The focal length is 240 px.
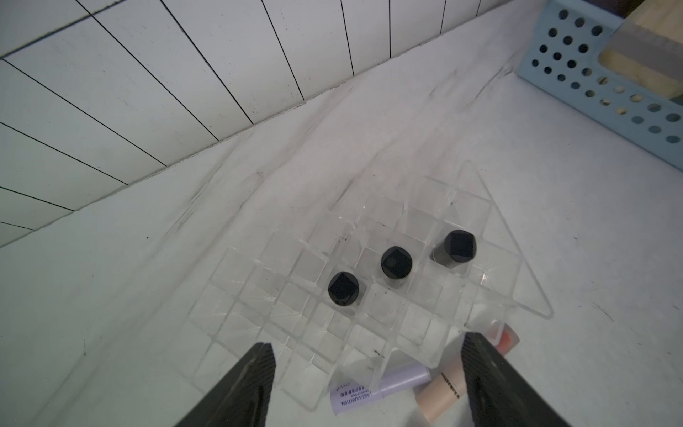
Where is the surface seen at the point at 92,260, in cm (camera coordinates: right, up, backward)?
(-29.2, -4.7, -26.8)

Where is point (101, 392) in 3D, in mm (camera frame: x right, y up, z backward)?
(-235, -154, -223)

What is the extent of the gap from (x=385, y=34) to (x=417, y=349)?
12.96 inches

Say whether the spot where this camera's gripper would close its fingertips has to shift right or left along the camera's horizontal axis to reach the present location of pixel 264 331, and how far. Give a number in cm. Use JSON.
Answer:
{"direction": "left", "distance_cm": 8.1}

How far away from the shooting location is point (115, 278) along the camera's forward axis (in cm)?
25.7

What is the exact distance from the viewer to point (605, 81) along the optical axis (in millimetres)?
212

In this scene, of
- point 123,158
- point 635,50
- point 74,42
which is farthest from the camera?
point 123,158

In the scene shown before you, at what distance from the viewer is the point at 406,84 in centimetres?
28.7

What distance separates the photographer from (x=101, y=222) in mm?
282

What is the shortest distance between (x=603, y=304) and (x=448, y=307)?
12.1cm

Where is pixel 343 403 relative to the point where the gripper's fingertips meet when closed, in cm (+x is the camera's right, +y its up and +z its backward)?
(-0.8, -8.7, -9.1)

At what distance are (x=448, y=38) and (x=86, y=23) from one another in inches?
13.96

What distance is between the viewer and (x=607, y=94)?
0.215m

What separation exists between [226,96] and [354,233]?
0.214m

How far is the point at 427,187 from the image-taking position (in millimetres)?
241

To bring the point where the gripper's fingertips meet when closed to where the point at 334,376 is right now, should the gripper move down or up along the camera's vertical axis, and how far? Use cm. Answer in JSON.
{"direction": "down", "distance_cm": 7.7}

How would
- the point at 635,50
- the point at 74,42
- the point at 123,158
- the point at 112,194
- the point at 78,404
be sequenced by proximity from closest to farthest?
the point at 635,50 → the point at 74,42 → the point at 78,404 → the point at 123,158 → the point at 112,194

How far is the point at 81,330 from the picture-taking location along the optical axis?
244mm

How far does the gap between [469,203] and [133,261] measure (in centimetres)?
35.6

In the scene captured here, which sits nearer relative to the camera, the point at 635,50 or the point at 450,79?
the point at 635,50

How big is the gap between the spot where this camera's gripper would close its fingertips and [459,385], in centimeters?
13.4

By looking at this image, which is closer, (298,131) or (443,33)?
(298,131)

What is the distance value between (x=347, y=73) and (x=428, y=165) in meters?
0.168

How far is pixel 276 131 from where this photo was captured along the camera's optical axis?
0.952 feet

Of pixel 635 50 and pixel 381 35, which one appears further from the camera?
pixel 381 35

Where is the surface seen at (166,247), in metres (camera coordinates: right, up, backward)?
(-0.204, -0.033, -0.260)

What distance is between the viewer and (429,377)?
7.38 inches
